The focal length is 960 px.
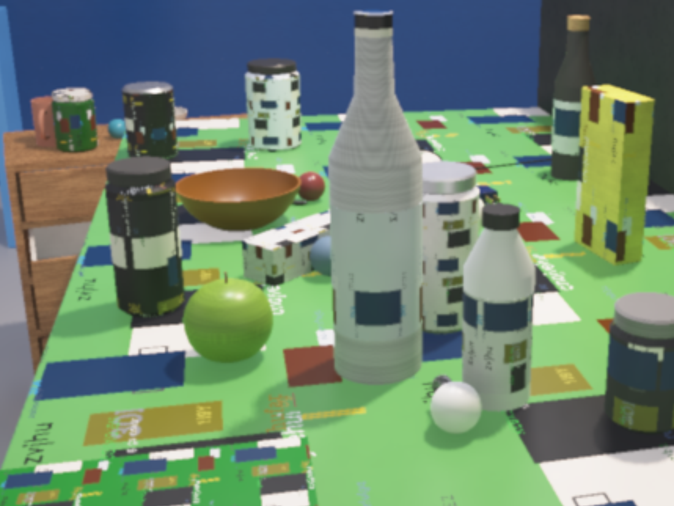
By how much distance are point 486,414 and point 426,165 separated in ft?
0.81

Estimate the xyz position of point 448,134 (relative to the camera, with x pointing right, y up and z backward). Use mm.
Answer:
(192, 205, -1641)

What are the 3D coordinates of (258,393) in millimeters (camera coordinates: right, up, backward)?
(-63, -114, -803)

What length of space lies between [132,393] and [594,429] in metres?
0.37

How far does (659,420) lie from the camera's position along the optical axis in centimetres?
70.1

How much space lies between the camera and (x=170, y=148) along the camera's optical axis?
1.51 m

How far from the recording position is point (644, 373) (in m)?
0.69

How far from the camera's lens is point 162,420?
0.77 meters

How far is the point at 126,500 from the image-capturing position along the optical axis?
25.50 inches

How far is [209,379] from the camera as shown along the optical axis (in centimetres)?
83.0

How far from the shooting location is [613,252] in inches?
40.84

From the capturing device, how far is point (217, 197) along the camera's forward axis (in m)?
1.25

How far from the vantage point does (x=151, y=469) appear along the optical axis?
680mm

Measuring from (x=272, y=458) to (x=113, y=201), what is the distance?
1.114 ft

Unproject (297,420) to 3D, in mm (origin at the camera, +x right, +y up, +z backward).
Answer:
(-29, -129, -760)
